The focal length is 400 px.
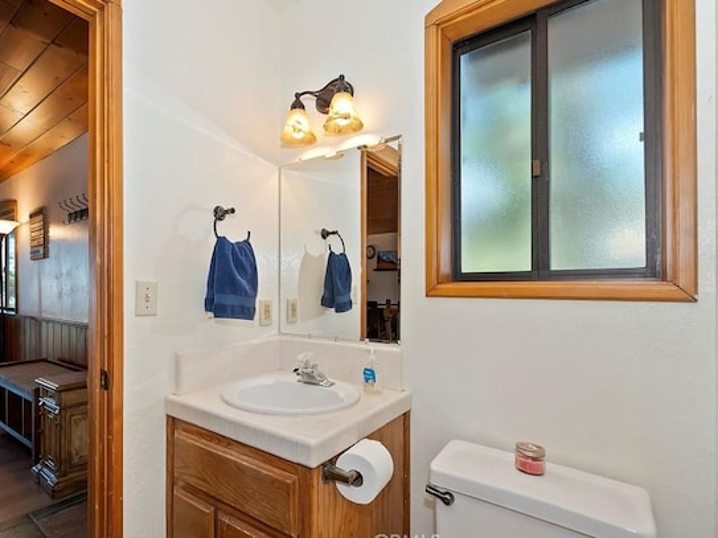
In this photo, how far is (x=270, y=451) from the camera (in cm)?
103

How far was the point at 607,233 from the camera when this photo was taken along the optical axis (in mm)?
1201

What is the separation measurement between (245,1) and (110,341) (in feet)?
4.77

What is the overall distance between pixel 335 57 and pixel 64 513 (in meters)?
2.51

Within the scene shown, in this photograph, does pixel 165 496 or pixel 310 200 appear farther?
pixel 310 200

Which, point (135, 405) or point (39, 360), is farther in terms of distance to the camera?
point (39, 360)

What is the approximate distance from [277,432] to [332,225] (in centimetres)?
92

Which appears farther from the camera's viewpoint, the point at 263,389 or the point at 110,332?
the point at 263,389

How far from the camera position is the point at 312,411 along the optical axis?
44.6 inches

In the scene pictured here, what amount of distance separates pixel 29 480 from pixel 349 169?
2514 mm

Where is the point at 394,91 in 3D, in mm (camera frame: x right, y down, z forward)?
(128, -654, 1474)

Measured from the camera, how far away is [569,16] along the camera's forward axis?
1.28 m

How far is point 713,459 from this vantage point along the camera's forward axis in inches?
38.8

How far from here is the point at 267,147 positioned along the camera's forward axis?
174 centimetres

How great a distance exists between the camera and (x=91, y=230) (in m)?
1.17

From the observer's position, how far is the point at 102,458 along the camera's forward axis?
1153mm

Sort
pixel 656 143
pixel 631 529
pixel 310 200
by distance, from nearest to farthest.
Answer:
pixel 631 529
pixel 656 143
pixel 310 200

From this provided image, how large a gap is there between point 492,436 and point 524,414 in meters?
0.12

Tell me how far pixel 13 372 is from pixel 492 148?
329 centimetres

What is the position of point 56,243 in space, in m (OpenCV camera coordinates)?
(-2.46, -0.20, 3.07)

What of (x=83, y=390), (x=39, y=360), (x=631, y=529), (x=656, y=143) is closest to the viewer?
(x=631, y=529)

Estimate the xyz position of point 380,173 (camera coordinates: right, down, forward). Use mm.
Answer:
(77, -366, 1530)

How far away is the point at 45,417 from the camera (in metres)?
2.08
